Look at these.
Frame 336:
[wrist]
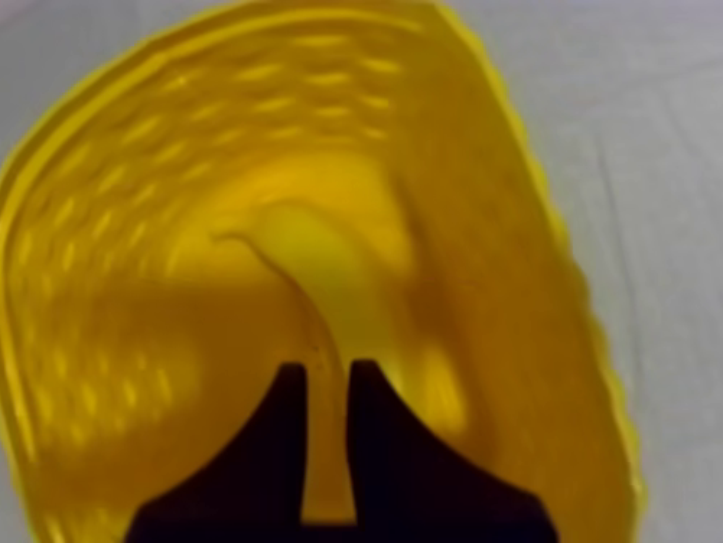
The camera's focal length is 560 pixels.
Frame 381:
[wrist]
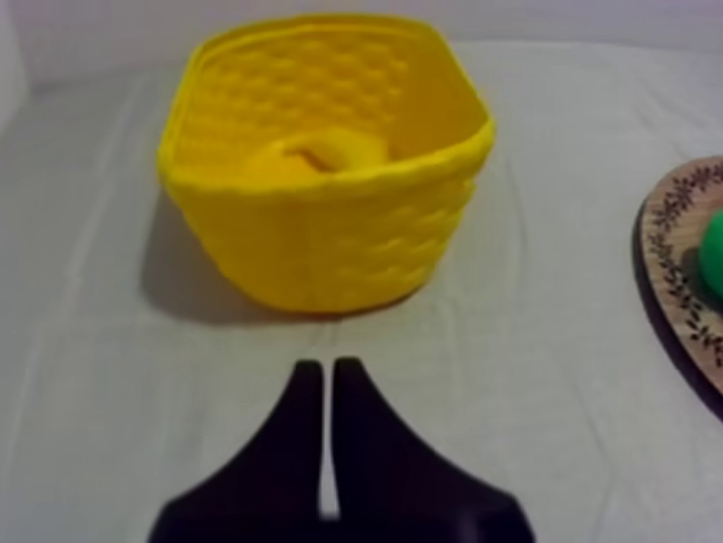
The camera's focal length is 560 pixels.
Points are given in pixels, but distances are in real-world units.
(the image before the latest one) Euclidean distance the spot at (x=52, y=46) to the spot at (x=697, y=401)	0.43 m.
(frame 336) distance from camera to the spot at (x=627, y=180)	0.25 m.
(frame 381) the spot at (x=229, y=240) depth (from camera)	0.31 m.
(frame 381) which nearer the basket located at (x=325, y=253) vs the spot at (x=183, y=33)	The basket located at (x=325, y=253).
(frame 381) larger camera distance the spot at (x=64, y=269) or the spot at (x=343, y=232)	The spot at (x=64, y=269).
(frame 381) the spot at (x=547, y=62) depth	0.63 m.
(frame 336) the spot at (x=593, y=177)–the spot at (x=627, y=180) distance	0.02 m.
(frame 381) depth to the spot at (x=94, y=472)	0.29 m.
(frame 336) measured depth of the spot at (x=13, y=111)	0.31 m.
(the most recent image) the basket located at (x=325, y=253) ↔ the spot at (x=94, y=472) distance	0.19 m.
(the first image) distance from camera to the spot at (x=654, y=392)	0.24 m.
